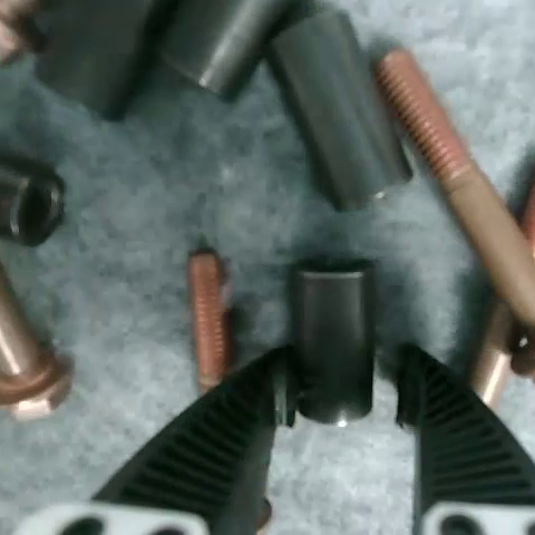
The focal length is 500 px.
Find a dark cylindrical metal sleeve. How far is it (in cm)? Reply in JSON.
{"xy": [333, 295], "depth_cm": 10.4}
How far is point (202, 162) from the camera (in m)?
0.102
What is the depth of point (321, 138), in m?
0.092
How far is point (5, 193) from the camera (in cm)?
10.1
